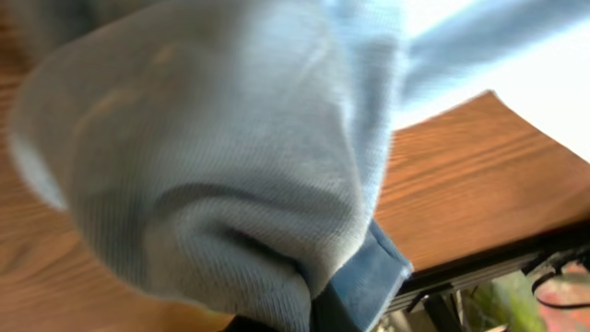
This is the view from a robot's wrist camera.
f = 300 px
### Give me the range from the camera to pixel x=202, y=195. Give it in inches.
3.4 in

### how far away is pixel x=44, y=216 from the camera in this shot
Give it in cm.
13.8 cm

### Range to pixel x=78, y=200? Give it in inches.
3.4 in

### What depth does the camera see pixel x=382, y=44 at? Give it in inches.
4.8 in

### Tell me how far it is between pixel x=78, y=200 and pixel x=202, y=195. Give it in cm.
3.7 cm

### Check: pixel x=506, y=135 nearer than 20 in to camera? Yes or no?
yes

